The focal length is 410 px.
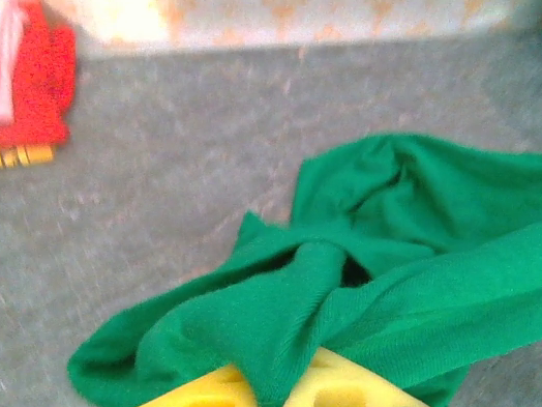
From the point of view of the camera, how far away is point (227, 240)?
0.354 meters

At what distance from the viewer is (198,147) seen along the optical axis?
0.417 meters

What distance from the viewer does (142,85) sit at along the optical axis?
467 millimetres

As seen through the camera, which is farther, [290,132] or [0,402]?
[290,132]

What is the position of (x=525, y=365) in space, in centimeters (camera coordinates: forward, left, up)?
(31.0, -19.8, -12.5)

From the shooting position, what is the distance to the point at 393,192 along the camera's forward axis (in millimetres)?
375

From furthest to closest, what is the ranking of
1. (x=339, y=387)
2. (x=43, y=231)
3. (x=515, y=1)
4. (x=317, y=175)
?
(x=515, y=1) > (x=317, y=175) > (x=43, y=231) > (x=339, y=387)

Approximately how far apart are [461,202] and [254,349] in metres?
0.323

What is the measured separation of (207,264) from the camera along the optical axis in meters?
0.340

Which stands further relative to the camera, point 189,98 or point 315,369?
point 189,98

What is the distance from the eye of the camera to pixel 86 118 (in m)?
0.428

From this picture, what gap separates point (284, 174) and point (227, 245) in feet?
0.326

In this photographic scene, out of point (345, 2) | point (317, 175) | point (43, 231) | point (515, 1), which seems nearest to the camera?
point (43, 231)

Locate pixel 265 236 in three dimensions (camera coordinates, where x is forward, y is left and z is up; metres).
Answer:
(0.338, 0.005, -0.028)

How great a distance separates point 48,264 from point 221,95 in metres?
0.255

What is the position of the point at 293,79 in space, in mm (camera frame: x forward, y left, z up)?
(497, -27, 150)

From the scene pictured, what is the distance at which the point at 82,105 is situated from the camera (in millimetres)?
440

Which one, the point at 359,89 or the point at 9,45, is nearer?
the point at 9,45

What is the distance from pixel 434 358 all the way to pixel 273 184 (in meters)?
0.297

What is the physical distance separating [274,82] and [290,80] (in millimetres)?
20

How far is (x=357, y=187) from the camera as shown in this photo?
0.383 metres

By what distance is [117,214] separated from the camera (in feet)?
1.183

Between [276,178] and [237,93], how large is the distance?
13.2 cm
